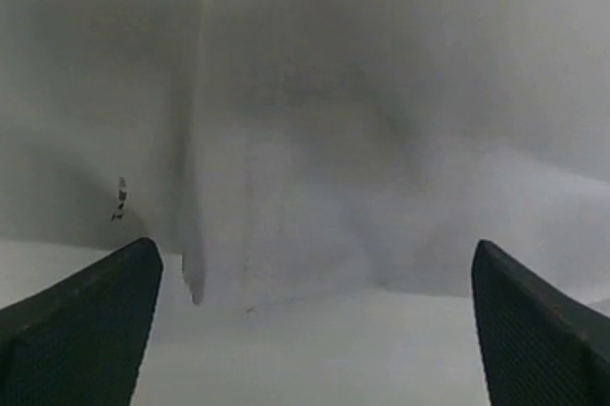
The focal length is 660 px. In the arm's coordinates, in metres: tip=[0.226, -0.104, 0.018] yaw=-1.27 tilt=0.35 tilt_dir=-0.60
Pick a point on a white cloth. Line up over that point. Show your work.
White cloth: pixel (547, 12)
Going straight down, the gripper lands at: (299, 216)
Gap right in the picture ≈ 0.055 m
Gap up in the picture ≈ 0.047 m
Picture right, in the arm's axes = (cos(yaw), sin(yaw)) = (cos(-1.27), sin(-1.27)) = (0.296, -0.955)
Picture up, in the arm's axes = (-sin(yaw), cos(yaw)) = (0.955, 0.296)
Move = gap right * picture right + gap up * picture up = 0.055 * (0.296, -0.955) + 0.047 * (0.955, 0.296) = (0.061, -0.039) m
Target = tip + move = (0.226, -0.104) + (0.061, -0.039) = (0.287, -0.143) m
Distance to move = sqrt(0.061^2 + (-0.039)^2) = 0.072 m
Lined up to begin with (within 0.02 m)? 0.072 >= 0.02, so no
